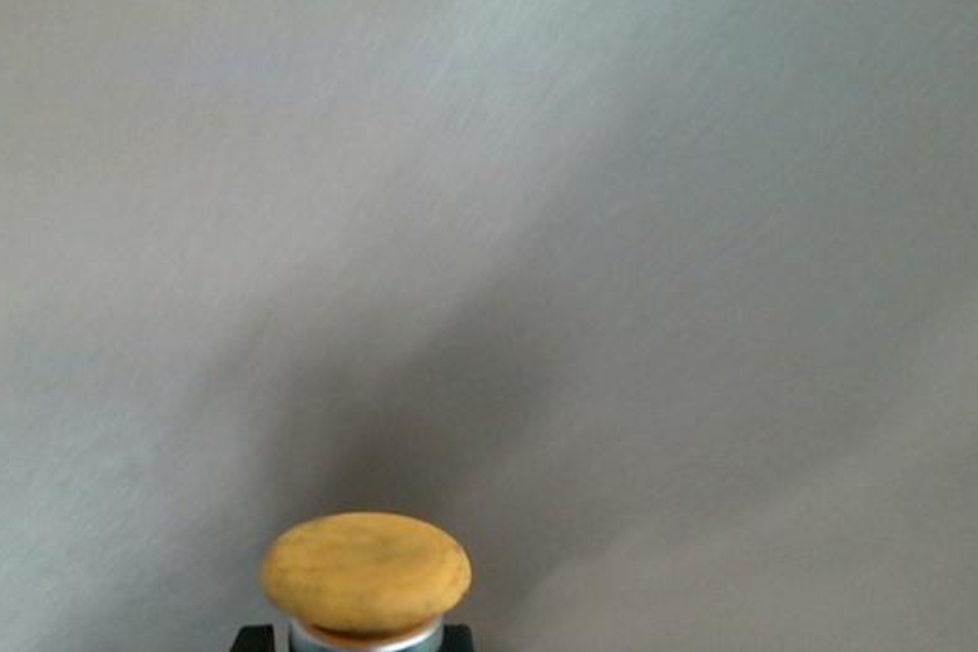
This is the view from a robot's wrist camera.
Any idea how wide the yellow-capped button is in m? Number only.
0.037
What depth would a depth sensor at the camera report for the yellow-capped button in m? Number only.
0.125
